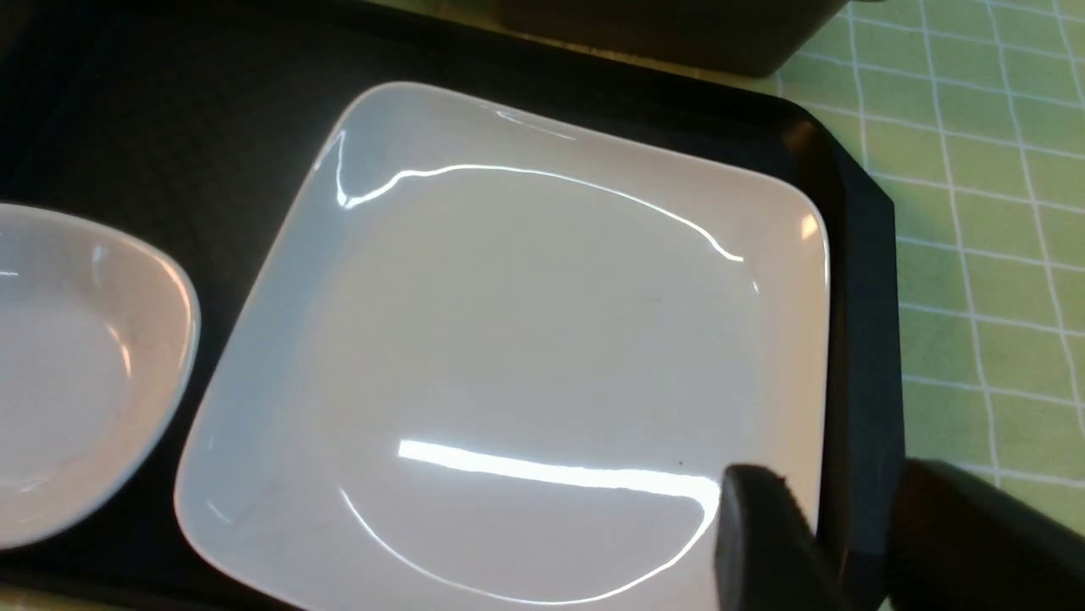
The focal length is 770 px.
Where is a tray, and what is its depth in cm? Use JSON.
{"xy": [171, 111], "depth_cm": 37.0}
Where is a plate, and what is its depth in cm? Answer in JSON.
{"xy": [529, 340], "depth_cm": 34.0}
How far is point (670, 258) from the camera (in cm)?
36.9
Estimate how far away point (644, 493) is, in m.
0.316
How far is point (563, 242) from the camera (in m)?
0.365
